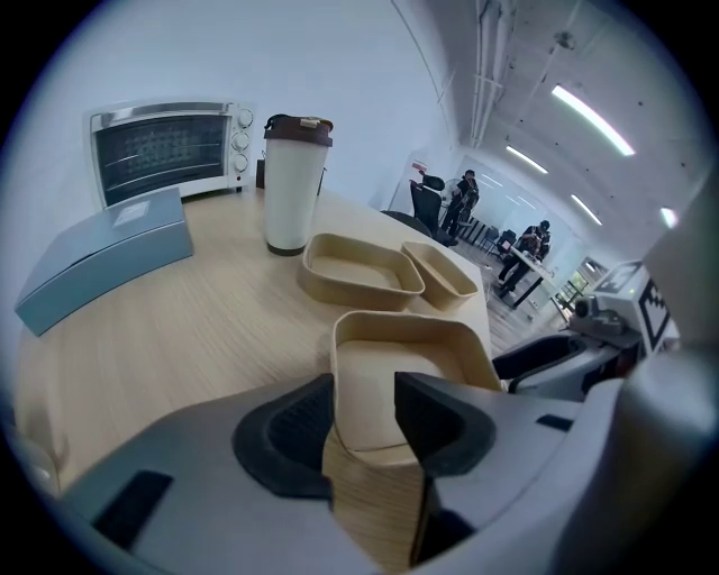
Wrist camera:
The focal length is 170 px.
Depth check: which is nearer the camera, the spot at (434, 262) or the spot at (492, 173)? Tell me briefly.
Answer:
The nearer one is the spot at (434, 262).
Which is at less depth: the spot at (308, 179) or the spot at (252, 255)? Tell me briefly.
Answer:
The spot at (308, 179) is nearer.
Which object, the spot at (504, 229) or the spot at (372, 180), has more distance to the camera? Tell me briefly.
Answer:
The spot at (504, 229) is deeper.
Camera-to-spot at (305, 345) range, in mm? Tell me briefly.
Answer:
The depth is 163 mm.
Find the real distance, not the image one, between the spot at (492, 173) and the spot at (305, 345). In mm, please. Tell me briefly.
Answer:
roughly 5793 mm
